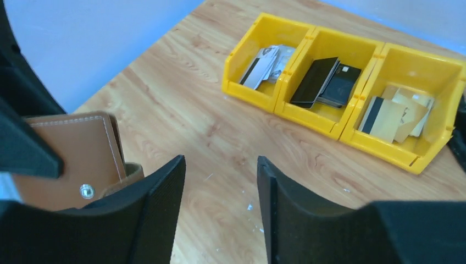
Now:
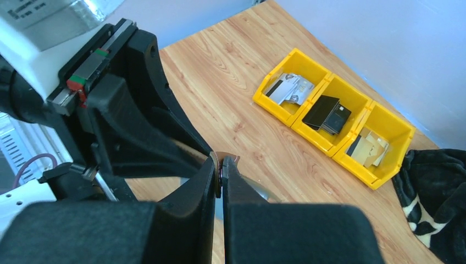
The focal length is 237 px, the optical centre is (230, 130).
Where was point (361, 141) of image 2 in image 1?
[384, 105]
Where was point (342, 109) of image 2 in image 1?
[346, 69]
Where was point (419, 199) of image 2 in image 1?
out of view
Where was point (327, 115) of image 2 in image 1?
[322, 83]
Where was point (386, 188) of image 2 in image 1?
[444, 167]
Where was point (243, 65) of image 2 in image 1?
[213, 55]
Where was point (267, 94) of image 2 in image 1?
[242, 80]
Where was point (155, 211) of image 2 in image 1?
on the gripper
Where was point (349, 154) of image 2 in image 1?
[367, 129]
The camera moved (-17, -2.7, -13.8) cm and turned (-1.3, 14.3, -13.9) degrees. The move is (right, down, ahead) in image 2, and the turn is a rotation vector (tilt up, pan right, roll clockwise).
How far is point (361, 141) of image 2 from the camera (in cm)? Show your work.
Same point in image 1: (384, 105)
Lens distortion: small
Without the rotation = (384, 105) rotated by (1.3, -14.3, 13.9) degrees = (313, 130)
Disparity in x = 313 − 361 = -48 px
Pixels from centre = 313 − 230 = 83 px
Depth = (focal length × move right − pixels from centre × move ahead) ÷ disparity = (237 × (-17) − 83 × (-13.8)) ÷ (-48) = (-4029 − (-1145.4)) ÷ (-48) = -2883.6 ÷ (-48) = 60.1 cm
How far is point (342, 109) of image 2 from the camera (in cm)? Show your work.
Same point in image 1: (346, 69)
Lens distortion: small
Without the rotation = (346, 69) rotated by (1.3, -14.3, 13.9) degrees = (291, 89)
Disparity in x = 291 − 342 = -51 px
Pixels from centre = 291 − 230 = 61 px
Depth = (focal length × move right − pixels from centre × move ahead) ÷ disparity = (237 × (-17) − 61 × (-13.8)) ÷ (-51) = (-4029 − (-841.8)) ÷ (-51) = -3187.2 ÷ (-51) = 62.5 cm
